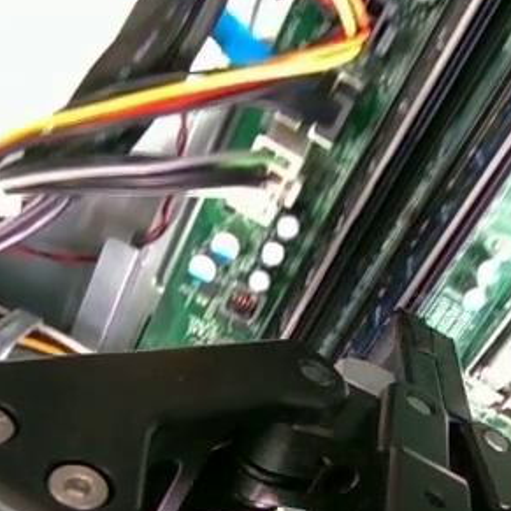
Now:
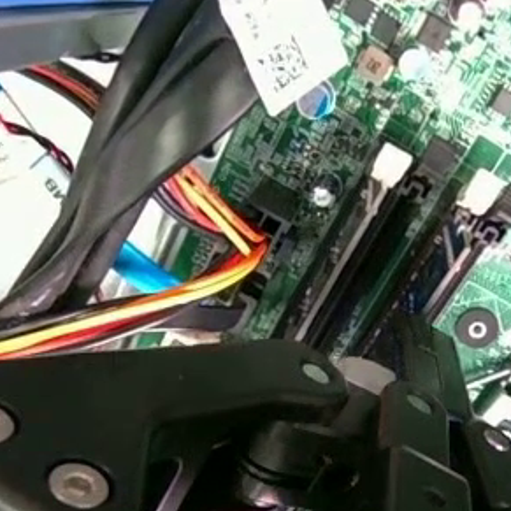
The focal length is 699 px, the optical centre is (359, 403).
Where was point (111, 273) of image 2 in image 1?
[210, 41]
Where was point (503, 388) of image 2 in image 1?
out of view
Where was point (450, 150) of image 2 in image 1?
out of view
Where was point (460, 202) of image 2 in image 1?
out of view
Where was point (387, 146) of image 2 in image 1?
out of view
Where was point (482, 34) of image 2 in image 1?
out of view
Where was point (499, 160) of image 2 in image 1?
out of view
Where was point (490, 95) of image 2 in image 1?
out of view
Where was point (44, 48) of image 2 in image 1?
out of view
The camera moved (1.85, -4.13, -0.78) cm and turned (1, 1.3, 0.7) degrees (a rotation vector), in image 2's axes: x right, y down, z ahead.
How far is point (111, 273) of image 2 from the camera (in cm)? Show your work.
In image 1: (210, 41)
Lens distortion: small
With the camera's turn undone = (210, 41) rotated by (-1, -1.3, -0.7) degrees = (190, 56)
Parallax in y = 56 - 273 = -217 px
Pixels from centre = 56 - 403 = -347 px
Depth = (focal length × move down - pixels from centre × move ahead) / parallax = (699 × (-4.13) - (-347) × (-0.78)) / (-217) = (-2886.87 - 270.66) / (-217) = -3157.53 / (-217) = 14.6 cm
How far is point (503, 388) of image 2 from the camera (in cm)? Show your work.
In image 1: out of view, so can't triangulate
Depth ≈ 19.8 cm
